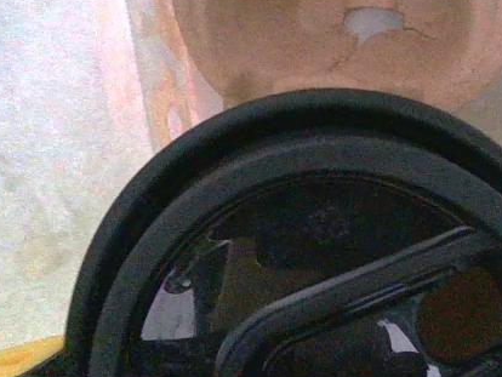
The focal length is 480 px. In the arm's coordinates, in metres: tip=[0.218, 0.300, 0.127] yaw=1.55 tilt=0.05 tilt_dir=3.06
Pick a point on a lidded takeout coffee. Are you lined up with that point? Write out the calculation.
Lidded takeout coffee: at (340, 286)
Going straight down, the gripper lands at: (324, 358)
Gap right in the image ≈ 0.003 m
Gap up in the image ≈ 0.023 m
Image right, in the arm's axes = (cos(yaw), sin(yaw)) = (cos(1.55), sin(1.55)) = (0.021, 1.000)
Image up, in the arm's axes = (-sin(yaw), cos(yaw)) = (-1.000, 0.021)
Move = gap right × image right + gap up × image up = 0.003 × (0.021, 1.000) + 0.023 × (-1.000, 0.021) = (-0.023, 0.003) m
Target = tip + move = (0.218, 0.300) + (-0.023, 0.003) = (0.195, 0.303) m
Distance to move = √((-0.023)² + 0.003²) = 0.023 m
Lined up (within 0.02 m)? 0.023 ≥ 0.02, so no
